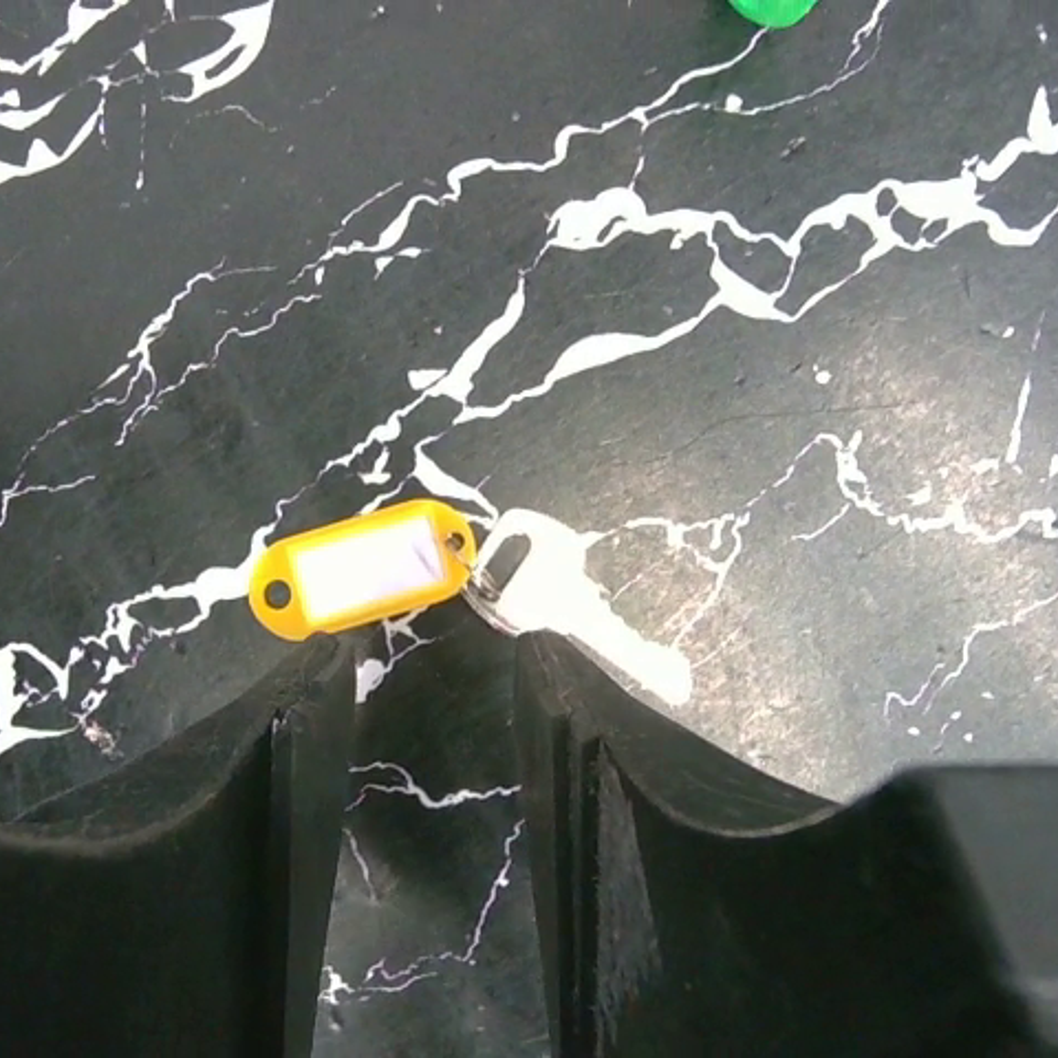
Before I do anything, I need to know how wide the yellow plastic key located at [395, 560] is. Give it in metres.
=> 0.021m
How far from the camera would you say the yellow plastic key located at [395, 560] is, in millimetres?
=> 180mm
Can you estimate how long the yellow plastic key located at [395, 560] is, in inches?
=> 1.9in
